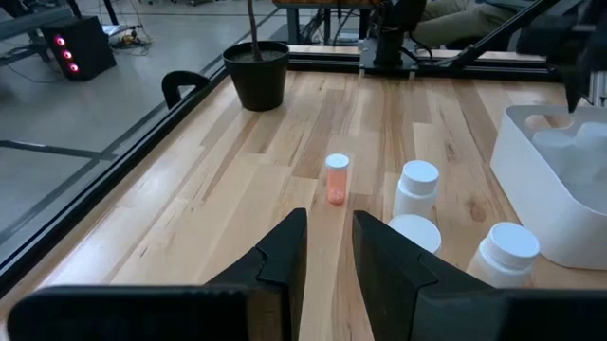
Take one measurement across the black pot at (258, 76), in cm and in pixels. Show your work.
True size ≈ 9.3 cm
Opposite edges: (231, 76), (285, 76)
Size in the image = 285 − 231 = 54 px
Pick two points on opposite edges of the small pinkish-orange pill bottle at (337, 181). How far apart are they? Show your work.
True size ≈ 6.5 cm
Opposite edges: (337, 153), (337, 205)
Size in the image = 205 − 153 = 52 px
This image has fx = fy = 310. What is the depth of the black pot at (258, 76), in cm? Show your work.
Distance = focal length × true size / size in the image = 310 × 9.3 / 54 = 53.4 cm
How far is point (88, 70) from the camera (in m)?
2.962
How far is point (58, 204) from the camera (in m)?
1.611
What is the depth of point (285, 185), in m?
0.412
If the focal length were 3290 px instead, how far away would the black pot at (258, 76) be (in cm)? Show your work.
Distance = focal length × true size / size in the image = 3290 × 9.3 / 54 = 566.6 cm
